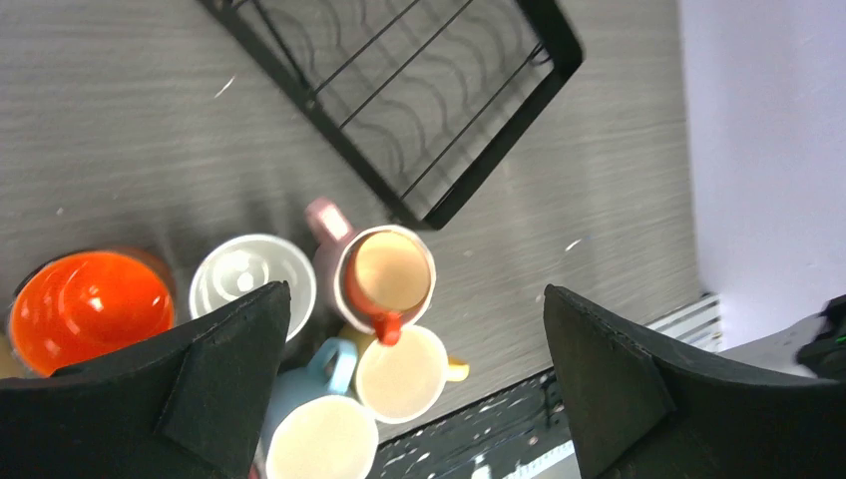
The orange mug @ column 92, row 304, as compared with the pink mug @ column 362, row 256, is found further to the left in the image.
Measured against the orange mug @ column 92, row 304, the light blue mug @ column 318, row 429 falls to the right in the image.
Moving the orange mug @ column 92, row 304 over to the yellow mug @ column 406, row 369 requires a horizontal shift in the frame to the right.
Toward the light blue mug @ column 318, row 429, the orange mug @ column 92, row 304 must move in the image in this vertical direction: down.
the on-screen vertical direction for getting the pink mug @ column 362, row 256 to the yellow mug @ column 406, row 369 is down
